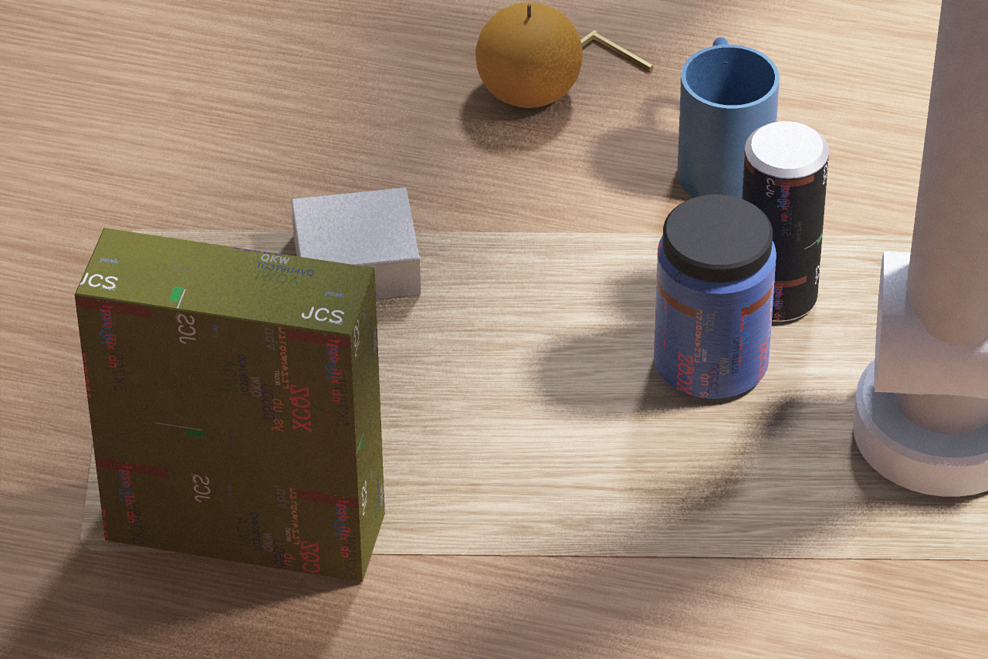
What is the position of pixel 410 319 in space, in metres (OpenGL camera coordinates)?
(-0.055, 0.006, -2.323)

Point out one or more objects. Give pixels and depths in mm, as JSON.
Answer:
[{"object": "box", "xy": [234, 402], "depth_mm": 2072}, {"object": "can", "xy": [790, 207], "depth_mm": 2243}]

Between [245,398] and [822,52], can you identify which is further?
[822,52]

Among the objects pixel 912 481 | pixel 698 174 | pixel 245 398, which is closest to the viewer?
pixel 245 398

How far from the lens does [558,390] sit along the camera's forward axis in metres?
2.276

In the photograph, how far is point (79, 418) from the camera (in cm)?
226.2

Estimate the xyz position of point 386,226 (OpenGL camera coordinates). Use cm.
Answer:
(-7.1, 6.8, -233.7)

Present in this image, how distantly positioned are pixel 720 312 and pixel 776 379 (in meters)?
0.095

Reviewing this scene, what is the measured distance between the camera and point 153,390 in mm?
2080

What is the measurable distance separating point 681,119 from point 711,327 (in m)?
0.214

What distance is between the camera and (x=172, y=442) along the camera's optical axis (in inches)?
83.01

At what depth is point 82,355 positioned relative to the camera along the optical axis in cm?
207.2

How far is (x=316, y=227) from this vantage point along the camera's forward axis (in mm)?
2337

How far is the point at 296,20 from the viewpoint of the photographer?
254.2 cm

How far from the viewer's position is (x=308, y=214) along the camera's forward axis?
2346 millimetres

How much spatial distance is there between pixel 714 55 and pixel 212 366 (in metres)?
0.498

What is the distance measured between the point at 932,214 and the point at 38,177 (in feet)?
2.227

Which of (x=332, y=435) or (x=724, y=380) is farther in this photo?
(x=724, y=380)
